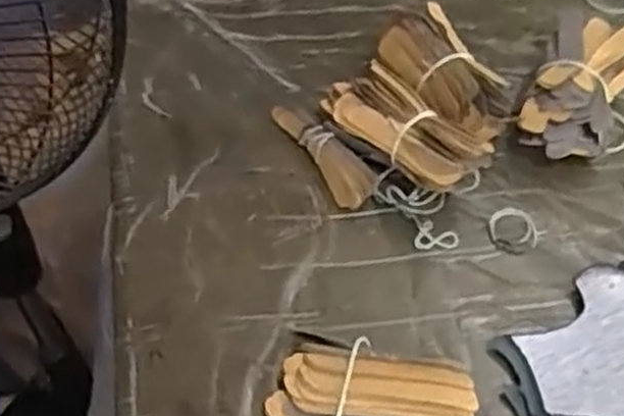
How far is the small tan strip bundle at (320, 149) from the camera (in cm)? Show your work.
Endpoints: (279, 106), (357, 211)
Real size ≈ 9.0 cm
Size in the image = sqrt((357 - 279)^2 + (211 - 106)^2) = 131 px
Focal length ≈ 810 px
Depth = focal length * real size / size in the image = 810 * 9.0 / 131 = 55.6 cm
